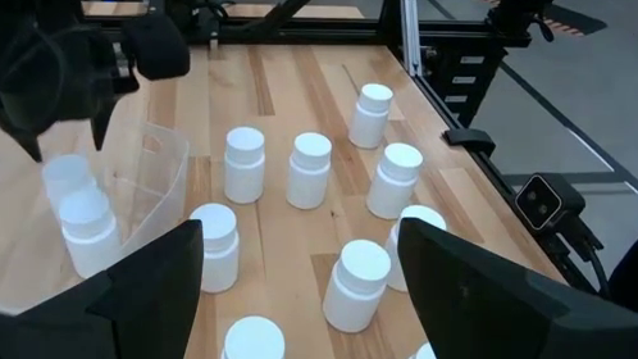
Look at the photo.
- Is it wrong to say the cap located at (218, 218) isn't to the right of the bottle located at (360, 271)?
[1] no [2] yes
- [1]
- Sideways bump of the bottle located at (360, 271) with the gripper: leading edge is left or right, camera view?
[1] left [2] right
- [2]
